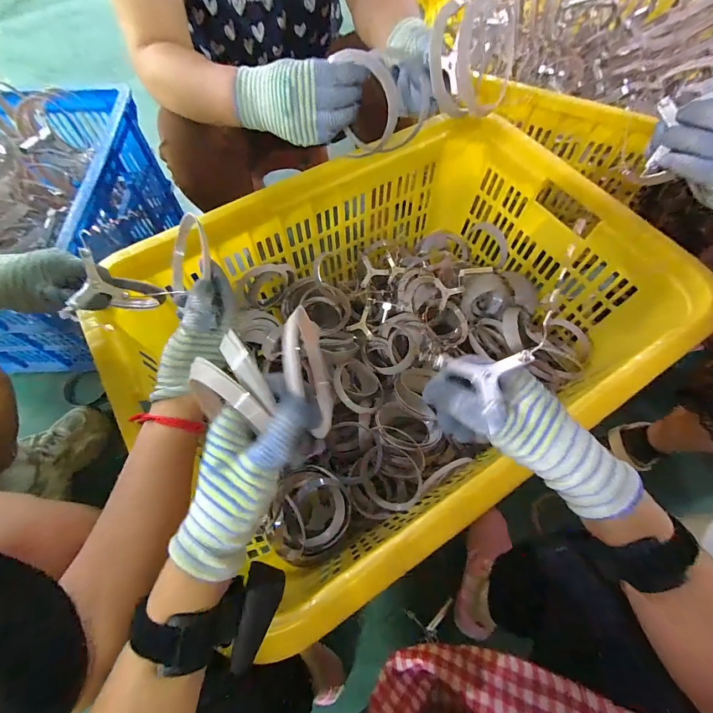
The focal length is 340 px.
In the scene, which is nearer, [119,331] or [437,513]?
[437,513]

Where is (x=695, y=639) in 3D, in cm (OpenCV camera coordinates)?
(25.8, 21.7, 25.9)

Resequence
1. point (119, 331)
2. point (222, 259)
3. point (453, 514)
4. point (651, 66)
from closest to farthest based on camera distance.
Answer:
point (453, 514)
point (119, 331)
point (222, 259)
point (651, 66)

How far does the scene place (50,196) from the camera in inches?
26.12

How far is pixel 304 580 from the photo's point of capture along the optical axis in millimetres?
538

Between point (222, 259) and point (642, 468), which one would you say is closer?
point (222, 259)

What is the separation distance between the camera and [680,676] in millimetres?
261

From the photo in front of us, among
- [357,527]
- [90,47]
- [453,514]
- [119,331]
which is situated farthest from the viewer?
[90,47]

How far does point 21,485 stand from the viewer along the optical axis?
25.14 inches

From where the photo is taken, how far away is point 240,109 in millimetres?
485

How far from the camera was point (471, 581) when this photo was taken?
61.1 centimetres

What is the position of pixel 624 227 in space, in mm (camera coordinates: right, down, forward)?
(447, -214, 597)

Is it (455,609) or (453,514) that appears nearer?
(453,514)

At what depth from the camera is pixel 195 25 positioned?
0.61 metres

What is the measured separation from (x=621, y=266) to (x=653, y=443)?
357 millimetres

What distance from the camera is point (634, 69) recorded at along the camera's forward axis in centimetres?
82.1

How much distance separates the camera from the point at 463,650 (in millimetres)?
388

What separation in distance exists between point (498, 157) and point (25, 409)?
122.9 centimetres

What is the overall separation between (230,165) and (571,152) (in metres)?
0.78

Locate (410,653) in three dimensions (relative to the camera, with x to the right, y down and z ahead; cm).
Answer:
(6.4, 35.4, 39.5)

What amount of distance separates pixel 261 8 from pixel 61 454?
938 mm

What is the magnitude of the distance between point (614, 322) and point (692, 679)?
0.57m

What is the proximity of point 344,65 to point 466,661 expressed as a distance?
2.312ft
